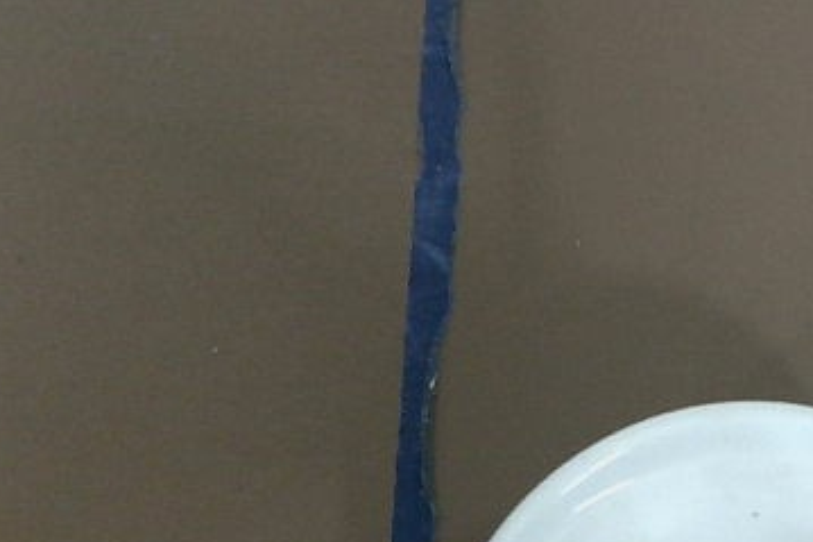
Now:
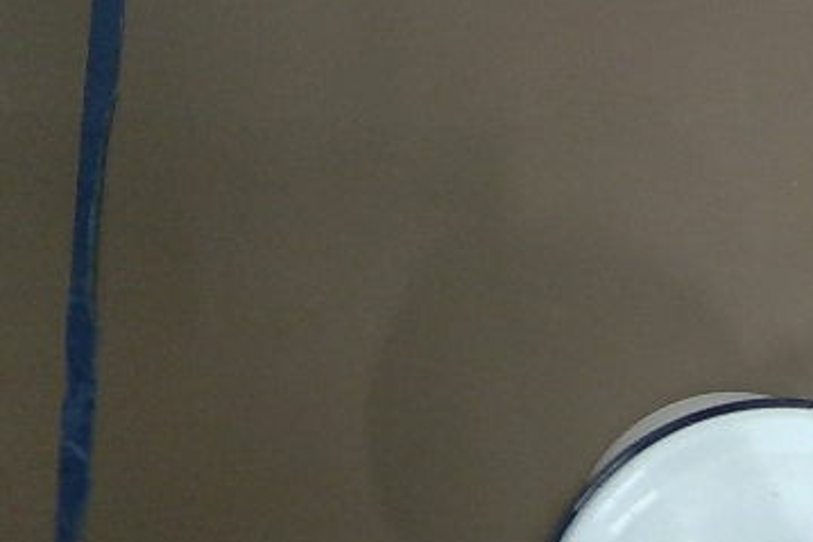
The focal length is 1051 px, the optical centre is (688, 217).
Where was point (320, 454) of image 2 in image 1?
[760, 271]
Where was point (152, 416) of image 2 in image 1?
[536, 211]
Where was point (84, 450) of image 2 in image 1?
[445, 255]
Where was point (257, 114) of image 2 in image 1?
out of view
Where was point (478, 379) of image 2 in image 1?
out of view
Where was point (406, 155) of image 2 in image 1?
out of view
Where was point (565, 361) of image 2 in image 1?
out of view
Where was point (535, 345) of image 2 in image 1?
out of view
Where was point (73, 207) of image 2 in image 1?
out of view
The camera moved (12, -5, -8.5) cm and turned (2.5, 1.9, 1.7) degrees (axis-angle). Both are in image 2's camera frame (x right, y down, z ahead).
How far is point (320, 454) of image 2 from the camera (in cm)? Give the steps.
Same point in image 1: (760, 271)
Lens distortion: small
Corrected for the turn = (760, 271) rotated by (-2.5, -1.9, -1.7) degrees = (727, 315)
Shift in x = 727 − 320 = 407 px
Pixels from centre = 727 − 688 = 39 px
Depth = (focal length × move right − pixels from centre × move ahead) ÷ shift = (1051 × 12 − 39 × (-8.5)) ÷ 407 = (12612 − (-331.5)) ÷ 407 = 12943.5 ÷ 407 = 31.8 cm
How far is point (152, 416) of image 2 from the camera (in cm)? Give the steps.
Same point in image 1: (536, 211)
Lens distortion: small
Corrected for the turn = (536, 211) rotated by (-2.5, -1.9, -1.7) degrees = (501, 262)
Shift in x = 501 − 152 = 349 px
Pixels from centre = 501 − 688 = -187 px
Depth = (focal length × move right − pixels from centre × move ahead) ÷ shift = (1051 × 12 − (-187) × (-8.5)) ÷ 349 = (12612 − 1589.5) ÷ 349 = 11022.5 ÷ 349 = 31.6 cm
